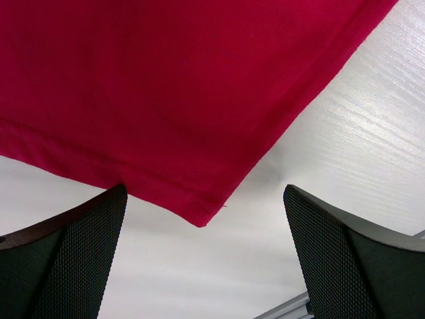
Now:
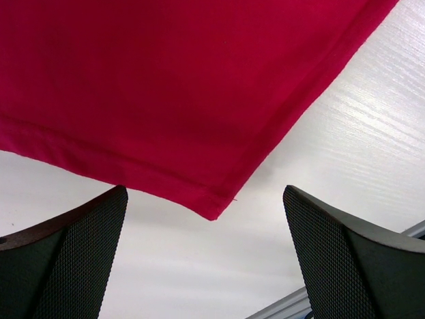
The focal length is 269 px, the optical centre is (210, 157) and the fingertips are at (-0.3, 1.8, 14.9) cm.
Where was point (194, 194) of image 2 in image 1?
[181, 199]
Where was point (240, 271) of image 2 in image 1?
[233, 279]
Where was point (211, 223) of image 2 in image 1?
[201, 230]
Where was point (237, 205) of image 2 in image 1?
[229, 212]
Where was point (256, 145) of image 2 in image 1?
[249, 149]
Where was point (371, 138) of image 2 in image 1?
[369, 144]
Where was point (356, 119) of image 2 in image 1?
[354, 124]
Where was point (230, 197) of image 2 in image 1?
[220, 203]
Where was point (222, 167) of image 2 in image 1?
[212, 172]
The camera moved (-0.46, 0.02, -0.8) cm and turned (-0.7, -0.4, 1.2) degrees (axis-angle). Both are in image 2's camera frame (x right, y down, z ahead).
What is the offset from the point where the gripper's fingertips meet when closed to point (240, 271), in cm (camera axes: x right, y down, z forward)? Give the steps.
Match in image 1: (233, 279)
Lens distortion: small
Corrected for the turn = (233, 279) rotated by (0.7, 0.4, -1.2) degrees = (237, 275)
Shift in y = 275 - 271 = 4 px, too small to triangulate
Depth ≈ 26.2 cm
Right of the camera = (x - centre x) · depth / focal length = (240 - 210) · 26.2 / 269 = 2.9 cm
Down from the camera = (y - centre y) · depth / focal length = (271 - 157) · 26.2 / 269 = 11.1 cm
Offset = (right, down, depth) - fingertips = (2.9, 11.1, 26.2) - (-0.3, 1.8, 14.9) = (3.2, 9.3, 11.3) cm
Between the fingers? no
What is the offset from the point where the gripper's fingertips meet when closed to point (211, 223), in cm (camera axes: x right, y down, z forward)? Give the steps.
Match in image 1: (201, 230)
Lens distortion: small
Corrected for the turn = (201, 230) rotated by (0.7, 0.4, -1.2) degrees = (204, 227)
Shift in x = 204 - 211 = -7 px, too small to triangulate
Depth ≈ 19.7 cm
Right of the camera = (x - centre x) · depth / focal length = (211 - 210) · 19.7 / 269 = 0.1 cm
Down from the camera = (y - centre y) · depth / focal length = (223 - 157) · 19.7 / 269 = 4.8 cm
Offset = (right, down, depth) - fingertips = (0.1, 4.8, 19.7) - (-0.3, 1.8, 14.9) = (0.4, 3.0, 4.8) cm
Between the fingers? no
